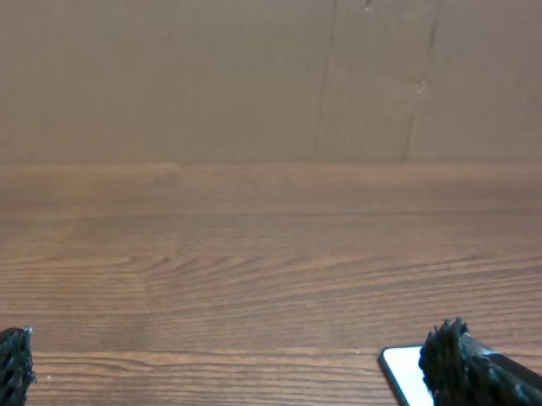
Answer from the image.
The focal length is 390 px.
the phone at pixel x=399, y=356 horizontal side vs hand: Right
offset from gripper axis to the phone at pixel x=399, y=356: 13.5 cm to the right / 14.8 cm down
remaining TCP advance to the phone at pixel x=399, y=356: 13.7 cm
